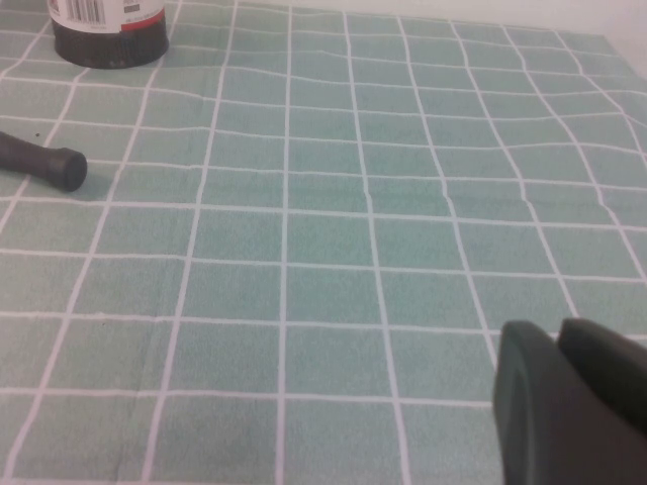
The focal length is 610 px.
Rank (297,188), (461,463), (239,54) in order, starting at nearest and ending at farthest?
(461,463)
(297,188)
(239,54)

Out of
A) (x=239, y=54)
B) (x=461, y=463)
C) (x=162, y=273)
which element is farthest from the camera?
(x=239, y=54)

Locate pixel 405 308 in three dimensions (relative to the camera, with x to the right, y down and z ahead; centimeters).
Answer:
(4.6, 3.0, 31.0)

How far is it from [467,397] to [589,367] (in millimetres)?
187

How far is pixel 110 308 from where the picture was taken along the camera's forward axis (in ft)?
0.943

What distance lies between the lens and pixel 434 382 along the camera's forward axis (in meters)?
0.277

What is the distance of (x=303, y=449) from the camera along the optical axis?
0.245 metres

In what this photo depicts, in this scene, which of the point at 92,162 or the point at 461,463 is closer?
the point at 461,463

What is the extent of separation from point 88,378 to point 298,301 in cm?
10.3

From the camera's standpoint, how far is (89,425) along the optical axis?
0.242 m

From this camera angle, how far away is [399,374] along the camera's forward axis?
0.912 ft

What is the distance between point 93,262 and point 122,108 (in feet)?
0.548

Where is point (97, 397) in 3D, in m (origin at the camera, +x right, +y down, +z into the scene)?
(-0.089, 0.061, 0.251)

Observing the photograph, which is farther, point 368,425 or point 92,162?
point 92,162

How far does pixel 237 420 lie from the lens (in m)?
0.251

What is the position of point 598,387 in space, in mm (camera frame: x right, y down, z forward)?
(41, 20, 89)

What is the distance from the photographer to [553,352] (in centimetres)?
10.0

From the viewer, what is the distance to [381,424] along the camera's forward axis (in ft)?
0.844

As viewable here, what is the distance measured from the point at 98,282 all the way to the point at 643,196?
356 millimetres

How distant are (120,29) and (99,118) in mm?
95

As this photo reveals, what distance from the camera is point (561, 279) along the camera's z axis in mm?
342

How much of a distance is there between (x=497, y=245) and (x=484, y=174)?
0.257 feet

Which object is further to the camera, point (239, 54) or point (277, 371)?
point (239, 54)
